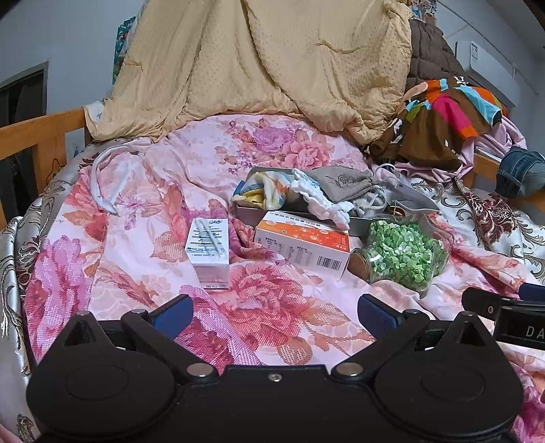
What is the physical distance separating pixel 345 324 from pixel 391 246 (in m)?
0.164

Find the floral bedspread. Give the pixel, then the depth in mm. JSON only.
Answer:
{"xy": [143, 273], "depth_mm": 206}

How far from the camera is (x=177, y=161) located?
519 mm

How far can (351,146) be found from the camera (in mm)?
780

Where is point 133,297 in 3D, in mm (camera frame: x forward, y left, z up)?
(161, 103, -45)

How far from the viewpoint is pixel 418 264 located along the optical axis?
301 millimetres

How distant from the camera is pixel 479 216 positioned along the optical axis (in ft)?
1.356

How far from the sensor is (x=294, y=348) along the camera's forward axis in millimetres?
193

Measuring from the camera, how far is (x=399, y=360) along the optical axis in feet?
0.194

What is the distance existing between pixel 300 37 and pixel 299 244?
0.993 m

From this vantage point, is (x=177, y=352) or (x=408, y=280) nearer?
(x=177, y=352)

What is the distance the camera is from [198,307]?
0.649 ft

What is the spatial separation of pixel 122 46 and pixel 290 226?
121.8 centimetres

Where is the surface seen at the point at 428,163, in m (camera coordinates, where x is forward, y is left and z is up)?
(0.585, -0.416, 0.195)

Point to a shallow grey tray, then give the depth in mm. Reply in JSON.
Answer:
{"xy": [249, 216], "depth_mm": 391}

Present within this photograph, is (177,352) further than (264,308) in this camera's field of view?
No

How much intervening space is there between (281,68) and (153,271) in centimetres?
88.3

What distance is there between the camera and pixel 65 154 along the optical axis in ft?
1.403

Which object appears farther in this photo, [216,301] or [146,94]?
[146,94]
